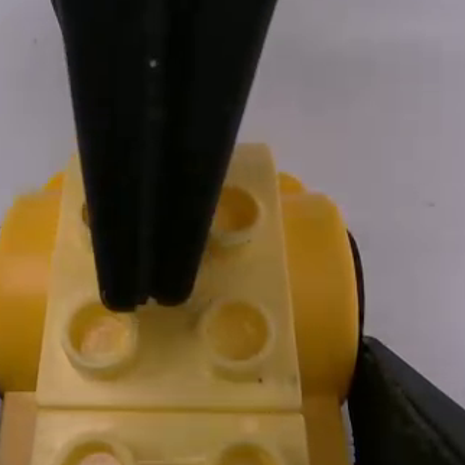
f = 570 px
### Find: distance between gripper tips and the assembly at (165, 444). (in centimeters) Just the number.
3.4

